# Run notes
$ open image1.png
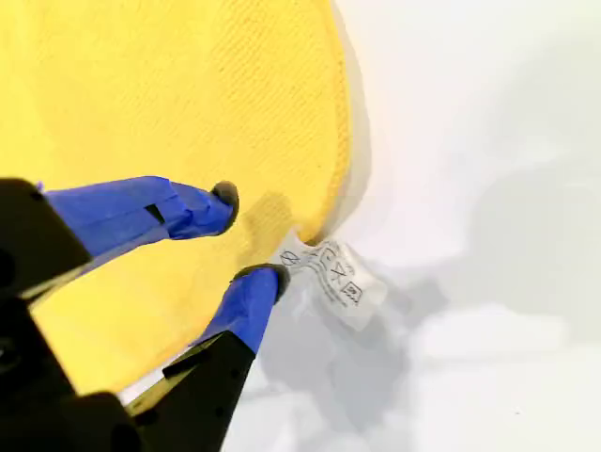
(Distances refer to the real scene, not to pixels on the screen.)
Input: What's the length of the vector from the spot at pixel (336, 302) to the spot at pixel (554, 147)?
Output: 93 mm
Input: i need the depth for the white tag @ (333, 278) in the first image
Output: 167 mm
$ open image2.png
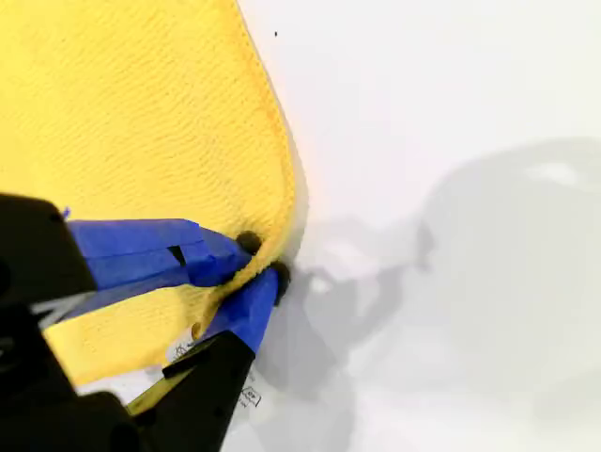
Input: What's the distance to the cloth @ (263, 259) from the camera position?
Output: 131 mm
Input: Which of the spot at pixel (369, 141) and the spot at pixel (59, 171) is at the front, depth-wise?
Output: the spot at pixel (369, 141)
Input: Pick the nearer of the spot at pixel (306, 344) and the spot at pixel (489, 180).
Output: the spot at pixel (489, 180)
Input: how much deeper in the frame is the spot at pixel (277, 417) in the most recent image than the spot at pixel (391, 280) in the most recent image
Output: 29 mm
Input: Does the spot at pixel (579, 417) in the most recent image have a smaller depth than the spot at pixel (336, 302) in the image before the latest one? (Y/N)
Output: Y
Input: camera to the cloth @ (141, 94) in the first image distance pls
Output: 199 mm
